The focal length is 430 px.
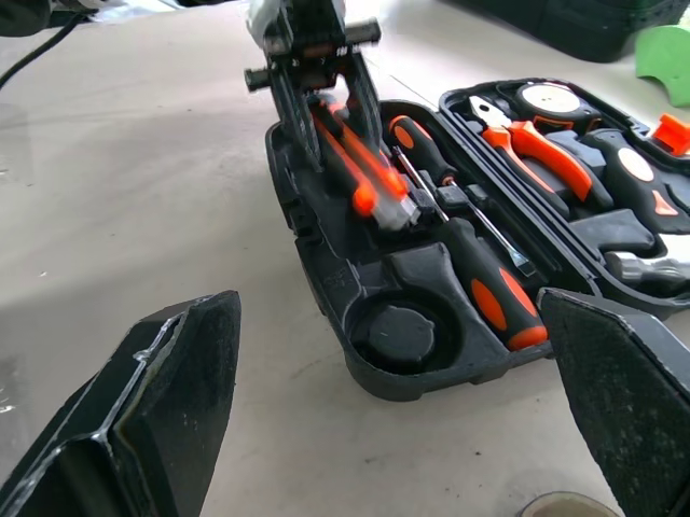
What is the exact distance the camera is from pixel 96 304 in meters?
0.246

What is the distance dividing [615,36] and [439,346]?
0.399 metres

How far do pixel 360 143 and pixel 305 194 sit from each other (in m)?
0.048

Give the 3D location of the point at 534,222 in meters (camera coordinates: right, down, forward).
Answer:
(0.109, -0.022, 0.239)

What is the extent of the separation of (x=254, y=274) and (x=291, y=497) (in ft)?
0.412

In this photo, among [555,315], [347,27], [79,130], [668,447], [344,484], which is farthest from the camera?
[79,130]

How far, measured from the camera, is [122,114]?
0.390 m

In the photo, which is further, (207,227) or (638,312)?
(207,227)

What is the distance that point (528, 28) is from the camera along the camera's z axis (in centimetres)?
47.9

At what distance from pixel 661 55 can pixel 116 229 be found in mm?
490

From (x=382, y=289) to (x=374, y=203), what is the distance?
0.180 ft

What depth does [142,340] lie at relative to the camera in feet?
0.226

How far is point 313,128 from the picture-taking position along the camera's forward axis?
0.267 metres

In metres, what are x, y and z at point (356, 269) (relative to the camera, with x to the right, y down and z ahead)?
(0.009, 0.004, 0.237)

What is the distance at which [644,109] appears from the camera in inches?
14.77

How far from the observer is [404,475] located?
0.184 metres

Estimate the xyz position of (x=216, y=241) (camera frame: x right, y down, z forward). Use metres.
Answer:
(-0.081, -0.013, 0.277)

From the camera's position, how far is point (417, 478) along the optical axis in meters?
0.183

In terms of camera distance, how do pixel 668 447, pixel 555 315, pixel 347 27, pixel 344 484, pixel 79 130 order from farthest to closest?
pixel 79 130 → pixel 347 27 → pixel 344 484 → pixel 555 315 → pixel 668 447

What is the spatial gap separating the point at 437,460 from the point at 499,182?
0.166 m

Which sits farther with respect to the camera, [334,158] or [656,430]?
[334,158]

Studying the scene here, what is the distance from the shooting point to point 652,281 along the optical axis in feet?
0.725

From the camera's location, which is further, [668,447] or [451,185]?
[451,185]
